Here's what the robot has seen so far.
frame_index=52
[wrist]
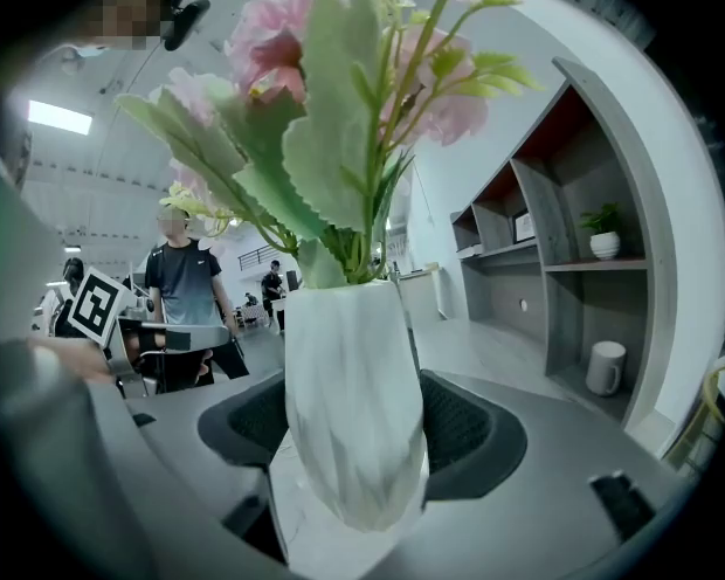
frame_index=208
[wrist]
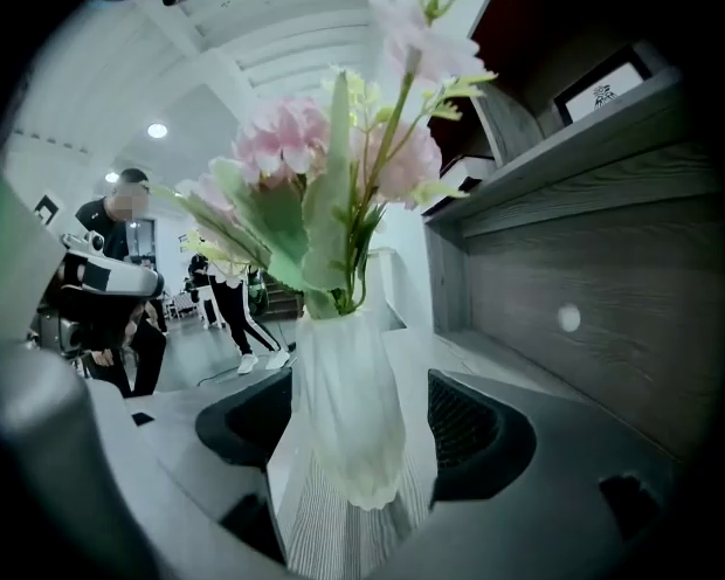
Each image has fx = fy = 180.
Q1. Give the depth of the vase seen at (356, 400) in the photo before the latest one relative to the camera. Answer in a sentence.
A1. The camera's distance to the vase seen at (356, 400) in the photo before the latest one comes out to 62 millimeters.

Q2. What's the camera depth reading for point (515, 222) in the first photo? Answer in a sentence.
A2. The camera depth at point (515, 222) in the first photo is 498 millimeters.

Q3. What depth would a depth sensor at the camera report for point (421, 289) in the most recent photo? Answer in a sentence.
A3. By my estimate, point (421, 289) in the most recent photo is 1010 millimeters from the camera.

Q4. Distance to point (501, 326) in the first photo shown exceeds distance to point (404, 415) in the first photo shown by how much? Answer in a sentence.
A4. Measured from the camera, point (501, 326) in the first photo shown sits behind point (404, 415) in the first photo shown by 632 millimeters.

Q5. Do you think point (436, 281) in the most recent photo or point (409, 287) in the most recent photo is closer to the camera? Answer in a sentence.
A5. Checking point (436, 281) in the most recent photo against point (409, 287) in the most recent photo, the one with less depth is point (436, 281) in the most recent photo.

